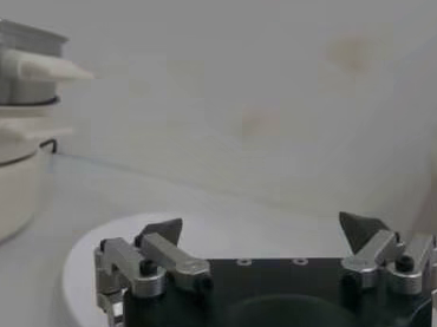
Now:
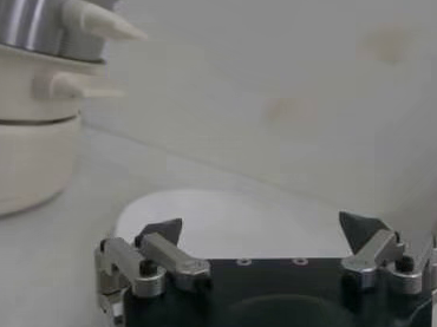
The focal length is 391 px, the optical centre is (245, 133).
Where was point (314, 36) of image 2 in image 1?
[276, 53]
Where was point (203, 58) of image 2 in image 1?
[171, 83]
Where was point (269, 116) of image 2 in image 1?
[240, 133]
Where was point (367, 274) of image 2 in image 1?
on the gripper
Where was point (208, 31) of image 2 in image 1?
[174, 57]
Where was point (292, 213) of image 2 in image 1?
[264, 225]
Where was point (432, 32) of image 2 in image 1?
[390, 39]
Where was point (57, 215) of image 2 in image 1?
[23, 248]
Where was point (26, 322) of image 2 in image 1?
out of view
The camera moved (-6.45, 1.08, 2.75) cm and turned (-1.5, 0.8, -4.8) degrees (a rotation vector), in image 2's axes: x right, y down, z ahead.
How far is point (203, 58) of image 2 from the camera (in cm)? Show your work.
In image 1: (171, 83)
Lens distortion: small
With the camera's turn undone = (171, 83) rotated by (1.5, -0.8, 4.8) degrees = (170, 66)
Disparity in x = 170 - 203 = -33 px
Pixels from centre = 170 - 245 = -75 px
Depth = (focal length × move right - pixels from centre × move ahead) / disparity = (391 × (-6.45) - (-75) × 2.75) / (-33) = (-2521.95 - (-206.25)) / (-33) = -2315.7 / (-33) = 70.2 cm
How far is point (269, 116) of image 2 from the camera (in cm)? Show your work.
In image 1: (240, 133)
Lens distortion: small
With the camera's turn undone = (240, 133) rotated by (1.5, -0.8, 4.8) degrees = (235, 122)
Disparity in x = 235 - 269 = -34 px
Pixels from centre = 235 - 245 = -10 px
Depth = (focal length × move right - pixels from centre × move ahead) / disparity = (391 × (-6.45) - (-10) × 2.75) / (-34) = (-2521.95 - (-27.5)) / (-34) = -2494.45 / (-34) = 73.4 cm
